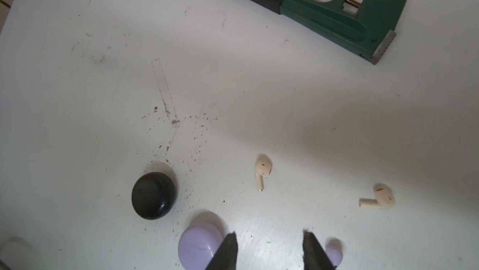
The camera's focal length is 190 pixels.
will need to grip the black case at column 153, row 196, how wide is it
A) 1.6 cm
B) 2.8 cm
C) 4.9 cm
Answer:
C
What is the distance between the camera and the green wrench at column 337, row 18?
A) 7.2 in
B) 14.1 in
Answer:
A
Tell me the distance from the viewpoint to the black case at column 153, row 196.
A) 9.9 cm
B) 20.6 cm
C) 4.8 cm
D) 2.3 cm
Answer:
B
